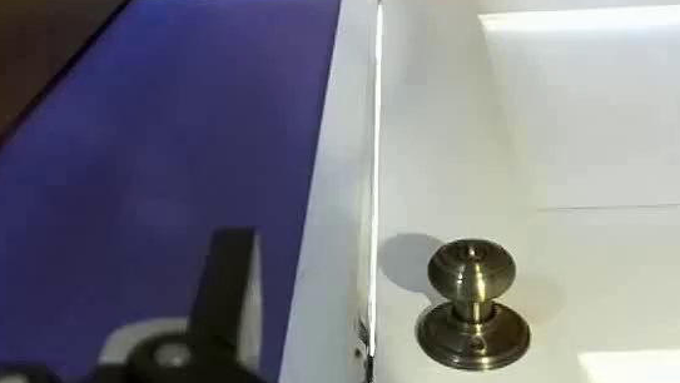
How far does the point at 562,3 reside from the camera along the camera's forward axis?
1.024 metres

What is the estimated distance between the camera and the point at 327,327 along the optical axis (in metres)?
0.528

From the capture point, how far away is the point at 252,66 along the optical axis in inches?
37.75

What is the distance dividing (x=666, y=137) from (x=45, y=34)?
59.8 cm

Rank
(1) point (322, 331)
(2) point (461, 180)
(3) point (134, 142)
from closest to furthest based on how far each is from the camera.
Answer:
(1) point (322, 331) → (2) point (461, 180) → (3) point (134, 142)

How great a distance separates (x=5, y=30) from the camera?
831 mm

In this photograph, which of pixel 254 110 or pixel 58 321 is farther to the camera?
pixel 254 110

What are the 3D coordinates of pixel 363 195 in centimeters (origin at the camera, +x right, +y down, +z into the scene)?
(1.7, 0.3, 65.9)

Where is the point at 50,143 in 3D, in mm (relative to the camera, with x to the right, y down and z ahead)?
(-260, -44, 823)

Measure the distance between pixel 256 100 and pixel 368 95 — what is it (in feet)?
0.388

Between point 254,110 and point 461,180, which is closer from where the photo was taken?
point 461,180

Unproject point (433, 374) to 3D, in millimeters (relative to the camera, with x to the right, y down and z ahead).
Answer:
(50, 97, 490)

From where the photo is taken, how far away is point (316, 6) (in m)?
1.122

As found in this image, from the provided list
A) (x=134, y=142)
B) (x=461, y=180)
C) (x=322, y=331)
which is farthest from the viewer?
(x=134, y=142)

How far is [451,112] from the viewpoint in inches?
30.35

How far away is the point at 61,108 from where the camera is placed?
89.3cm

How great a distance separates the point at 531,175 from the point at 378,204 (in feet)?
0.433

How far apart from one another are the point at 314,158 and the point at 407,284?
0.713ft

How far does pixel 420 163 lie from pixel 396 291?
0.164 m

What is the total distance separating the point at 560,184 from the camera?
2.267 ft

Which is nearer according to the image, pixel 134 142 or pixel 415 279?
pixel 415 279

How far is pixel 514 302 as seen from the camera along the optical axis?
535 millimetres

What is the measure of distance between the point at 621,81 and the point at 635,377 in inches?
17.42
